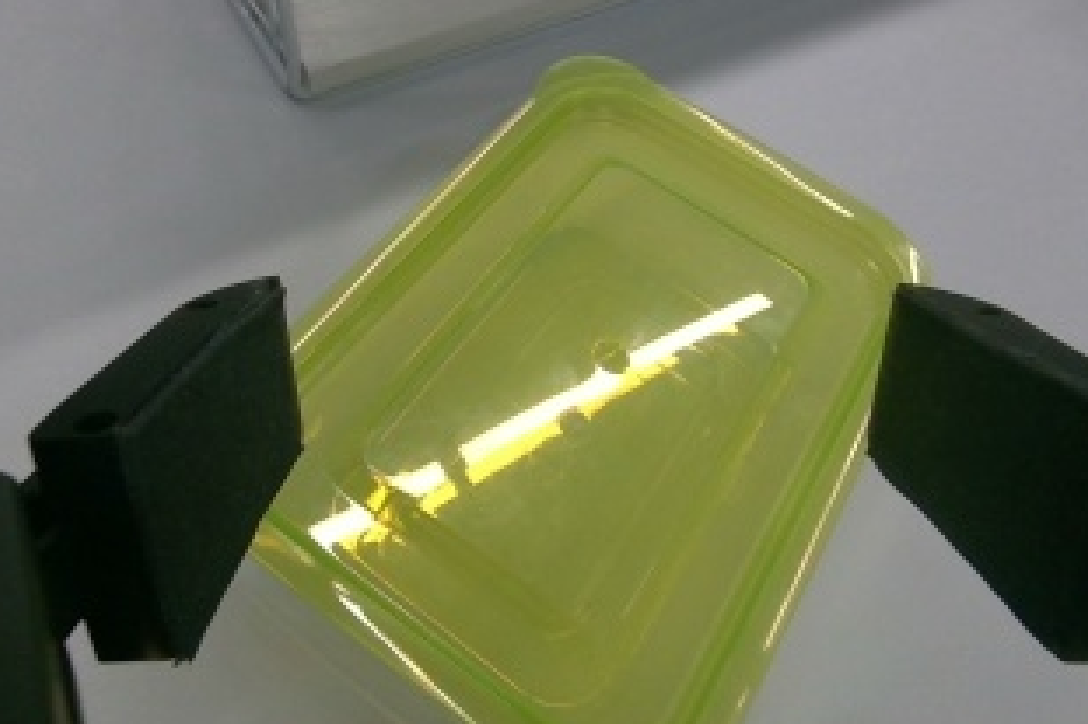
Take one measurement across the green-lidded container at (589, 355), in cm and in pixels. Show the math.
Actual size ~ 14.4 cm
Opposite edges: (347, 279), (813, 556)
Size in pixels = sqrt((813 - 347)**2 + (556 - 279)**2) = 542 px
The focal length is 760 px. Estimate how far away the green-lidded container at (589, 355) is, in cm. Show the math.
Distance = focal length * actual size / size in pixels = 760 * 14.4 / 542 = 20.2 cm
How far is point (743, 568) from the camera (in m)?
0.19
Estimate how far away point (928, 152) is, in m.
0.27
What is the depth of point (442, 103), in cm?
25.3
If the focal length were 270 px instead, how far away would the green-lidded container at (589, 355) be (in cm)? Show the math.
Distance = focal length * actual size / size in pixels = 270 * 14.4 / 542 = 7.2 cm
